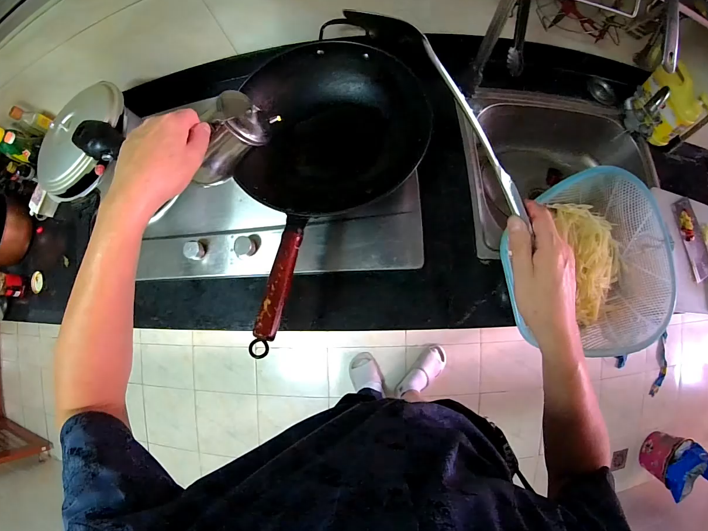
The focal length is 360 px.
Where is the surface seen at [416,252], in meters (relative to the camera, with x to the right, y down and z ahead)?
(0.112, -0.023, 0.633)

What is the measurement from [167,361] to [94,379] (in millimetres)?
1341

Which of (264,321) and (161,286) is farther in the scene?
(161,286)

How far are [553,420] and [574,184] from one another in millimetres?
370

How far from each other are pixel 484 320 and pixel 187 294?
1.887 feet

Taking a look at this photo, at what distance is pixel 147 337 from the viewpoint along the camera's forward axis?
56.18 inches

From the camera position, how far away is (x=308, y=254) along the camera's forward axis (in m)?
0.66

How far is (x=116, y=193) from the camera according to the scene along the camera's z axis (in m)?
0.26

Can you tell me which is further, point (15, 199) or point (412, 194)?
point (15, 199)

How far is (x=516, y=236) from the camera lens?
1.092ft

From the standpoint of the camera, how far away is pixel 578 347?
312mm

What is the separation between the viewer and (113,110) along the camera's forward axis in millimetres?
489

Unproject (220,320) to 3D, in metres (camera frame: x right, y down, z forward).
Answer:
(-0.259, 0.107, 0.661)

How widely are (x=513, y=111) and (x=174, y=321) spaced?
877 mm

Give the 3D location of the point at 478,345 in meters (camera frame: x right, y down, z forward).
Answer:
(0.472, 0.289, 1.266)

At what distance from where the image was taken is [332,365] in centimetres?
139.1

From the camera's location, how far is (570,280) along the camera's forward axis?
1.026ft

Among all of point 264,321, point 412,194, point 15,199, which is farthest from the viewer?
point 15,199

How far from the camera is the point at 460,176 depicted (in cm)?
65.4

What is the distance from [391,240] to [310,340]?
911mm

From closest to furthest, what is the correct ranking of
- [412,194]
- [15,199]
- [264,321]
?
[264,321] → [412,194] → [15,199]

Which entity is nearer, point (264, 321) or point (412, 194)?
point (264, 321)

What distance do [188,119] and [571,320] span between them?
0.43 metres
